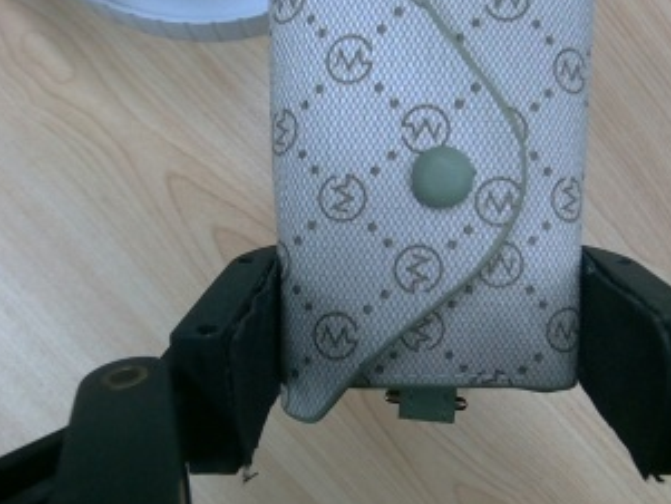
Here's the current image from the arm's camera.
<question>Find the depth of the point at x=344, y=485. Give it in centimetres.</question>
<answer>20.3 centimetres</answer>
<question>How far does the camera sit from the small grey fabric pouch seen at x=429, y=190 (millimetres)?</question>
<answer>80 millimetres</answer>
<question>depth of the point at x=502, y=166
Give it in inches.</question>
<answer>3.1 inches</answer>
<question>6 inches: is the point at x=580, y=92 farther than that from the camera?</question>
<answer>no</answer>
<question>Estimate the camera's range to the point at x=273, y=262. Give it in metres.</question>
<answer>0.091 metres</answer>
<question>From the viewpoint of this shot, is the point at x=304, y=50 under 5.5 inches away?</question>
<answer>yes</answer>
